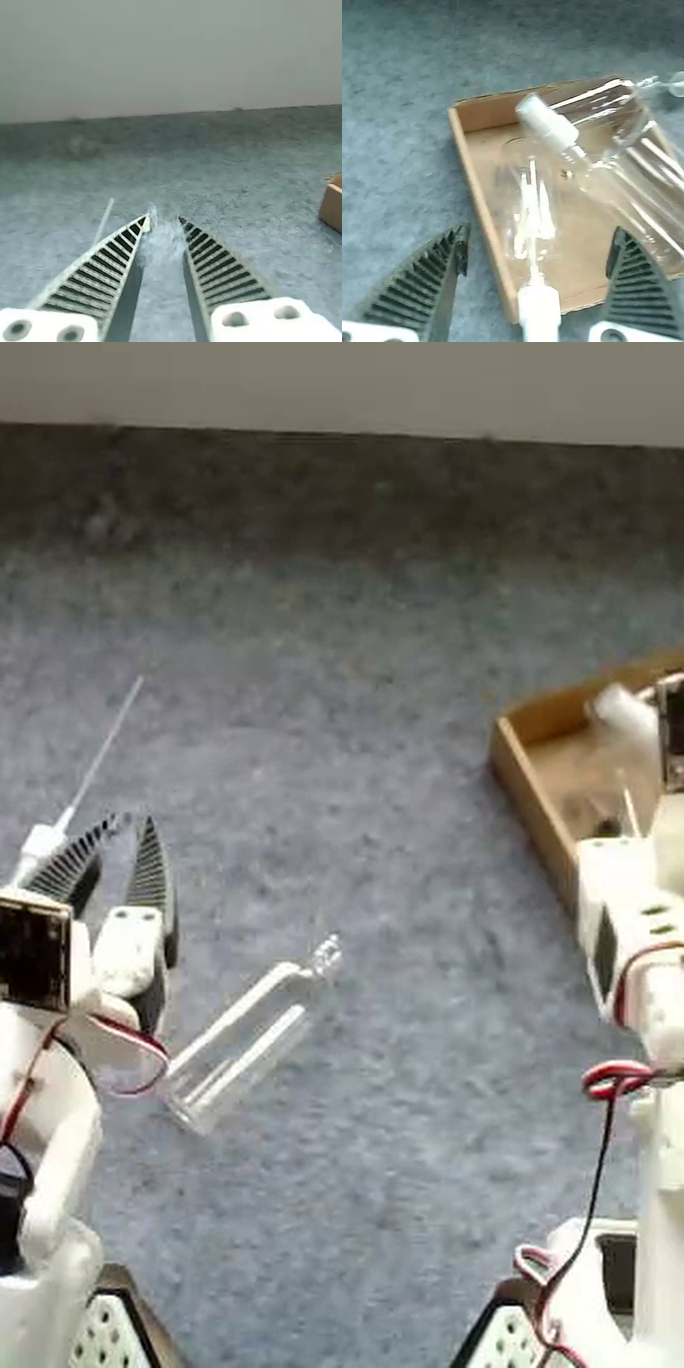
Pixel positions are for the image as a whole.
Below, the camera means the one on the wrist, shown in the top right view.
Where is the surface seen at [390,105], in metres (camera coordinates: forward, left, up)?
(0.269, 0.103, 0.056)

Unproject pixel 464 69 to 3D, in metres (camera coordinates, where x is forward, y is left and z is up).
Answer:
(0.297, 0.045, 0.093)

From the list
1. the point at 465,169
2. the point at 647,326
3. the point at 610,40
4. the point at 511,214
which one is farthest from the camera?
the point at 610,40

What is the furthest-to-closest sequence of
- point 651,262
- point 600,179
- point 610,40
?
point 610,40 → point 600,179 → point 651,262

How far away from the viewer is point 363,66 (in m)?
0.28

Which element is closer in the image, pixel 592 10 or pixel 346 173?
pixel 346 173

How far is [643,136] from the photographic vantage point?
0.850ft

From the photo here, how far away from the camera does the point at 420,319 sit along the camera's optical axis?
7.9 centimetres

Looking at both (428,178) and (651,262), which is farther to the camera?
(428,178)

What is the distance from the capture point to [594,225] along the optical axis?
254 millimetres

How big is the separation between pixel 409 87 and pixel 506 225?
148 millimetres

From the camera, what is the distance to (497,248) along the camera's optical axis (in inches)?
7.70

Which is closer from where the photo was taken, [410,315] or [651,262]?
[410,315]

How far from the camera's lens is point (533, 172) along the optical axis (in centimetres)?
26.3

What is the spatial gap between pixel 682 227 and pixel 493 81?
0.20 m

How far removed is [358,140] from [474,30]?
0.516ft

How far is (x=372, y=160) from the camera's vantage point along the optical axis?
0.25 meters

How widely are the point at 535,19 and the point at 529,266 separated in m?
0.25

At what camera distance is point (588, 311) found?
230 millimetres

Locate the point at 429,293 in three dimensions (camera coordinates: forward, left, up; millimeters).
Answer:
(88, 23, -34)

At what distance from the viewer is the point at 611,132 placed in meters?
0.29

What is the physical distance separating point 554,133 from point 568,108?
0.05 metres
